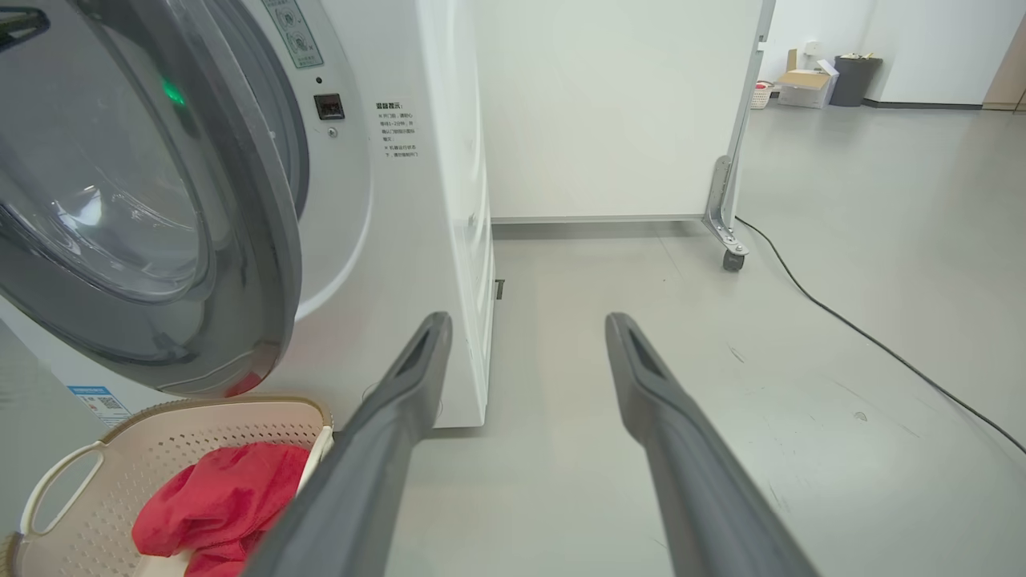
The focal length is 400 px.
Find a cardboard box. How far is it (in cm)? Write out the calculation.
Position in the image: (806, 85)
Endpoints: (783, 75), (831, 92)
Apparent size = sqrt((831 - 783)**2 + (92 - 75)**2) = 51 px
True size ~ 31.9 cm
Distance = focal length * true size / apparent size = 400 * 31.9 / 51 = 250.2 cm
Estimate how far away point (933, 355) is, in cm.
66.0
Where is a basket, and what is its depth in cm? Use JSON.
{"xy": [158, 443], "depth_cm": 47.2}
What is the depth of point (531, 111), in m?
0.88
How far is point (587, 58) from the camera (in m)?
0.82
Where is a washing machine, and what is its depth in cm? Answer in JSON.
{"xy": [247, 221], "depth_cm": 22.2}
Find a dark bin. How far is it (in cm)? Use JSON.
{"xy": [856, 69], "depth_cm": 238.0}
